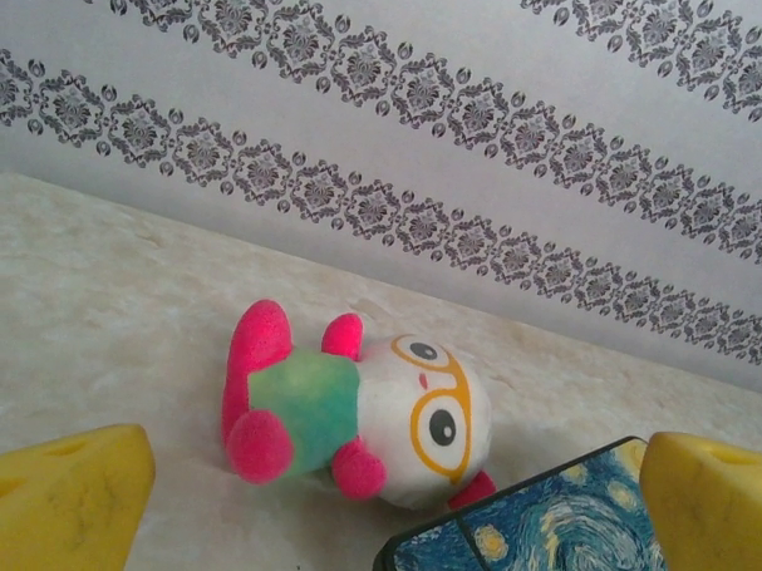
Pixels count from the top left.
Only counting the approach direction, the pink-green plush toy located at (389, 413) is forward of the fingertip plane by 17.1 cm.
The left/right displacement of the pink-green plush toy located at (389, 413) relative to the tool tip is 0.4 cm to the left.
